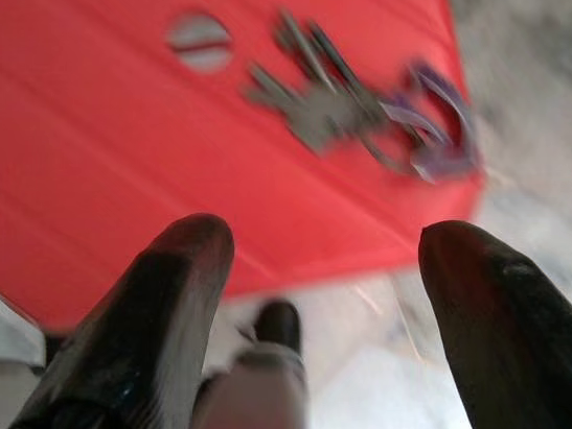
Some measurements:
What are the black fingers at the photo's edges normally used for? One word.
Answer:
Gripping
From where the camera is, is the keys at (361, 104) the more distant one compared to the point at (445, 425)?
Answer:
nope
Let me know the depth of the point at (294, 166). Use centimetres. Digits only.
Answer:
19.6
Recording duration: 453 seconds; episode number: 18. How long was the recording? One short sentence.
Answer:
The recording lasted 453 seconds.
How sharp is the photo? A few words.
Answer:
Blurry, with soft focus
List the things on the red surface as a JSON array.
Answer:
["keys", "purple clip", "round metal disc"]
